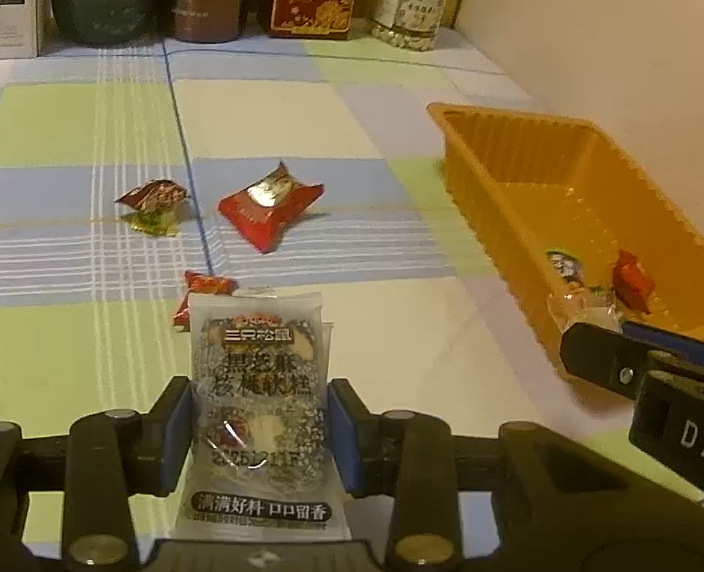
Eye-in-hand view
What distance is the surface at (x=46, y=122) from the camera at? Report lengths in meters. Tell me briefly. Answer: The depth of the surface at (x=46, y=122) is 0.427 m.
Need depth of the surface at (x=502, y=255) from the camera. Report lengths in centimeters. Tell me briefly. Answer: The surface at (x=502, y=255) is at a depth of 40.5 cm.
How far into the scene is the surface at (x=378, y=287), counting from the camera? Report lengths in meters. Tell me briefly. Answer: In this image, the depth of the surface at (x=378, y=287) is roughly 0.382 m.
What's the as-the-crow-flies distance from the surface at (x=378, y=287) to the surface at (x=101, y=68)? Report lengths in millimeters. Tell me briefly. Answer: The Euclidean distance from the surface at (x=378, y=287) to the surface at (x=101, y=68) measures 383 mm.
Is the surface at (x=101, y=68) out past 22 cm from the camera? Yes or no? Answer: Yes
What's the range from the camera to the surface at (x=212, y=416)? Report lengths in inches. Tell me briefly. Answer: The estimated depth of the surface at (x=212, y=416) from the camera is 5.6 in.
